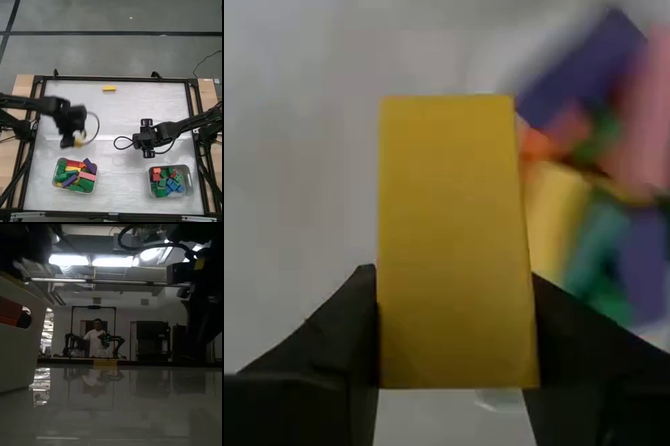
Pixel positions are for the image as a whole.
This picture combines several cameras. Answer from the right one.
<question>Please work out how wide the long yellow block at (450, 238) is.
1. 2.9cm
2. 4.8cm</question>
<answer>1. 2.9cm</answer>
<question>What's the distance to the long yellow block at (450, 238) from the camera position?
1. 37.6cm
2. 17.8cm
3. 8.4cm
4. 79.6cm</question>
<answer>3. 8.4cm</answer>
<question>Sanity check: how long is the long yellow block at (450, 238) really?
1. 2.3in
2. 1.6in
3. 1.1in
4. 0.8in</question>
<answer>1. 2.3in</answer>
